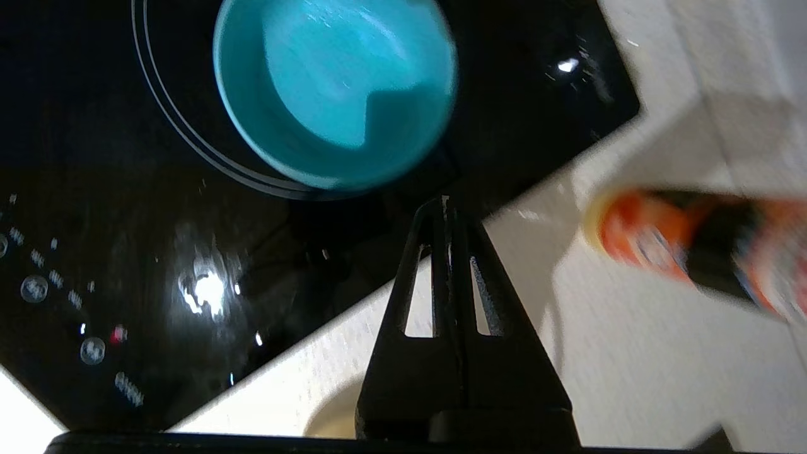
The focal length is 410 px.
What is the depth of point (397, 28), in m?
0.227
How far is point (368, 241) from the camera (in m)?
0.266
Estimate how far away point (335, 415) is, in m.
0.285
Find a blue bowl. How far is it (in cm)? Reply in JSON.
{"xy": [333, 88], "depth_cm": 23.9}
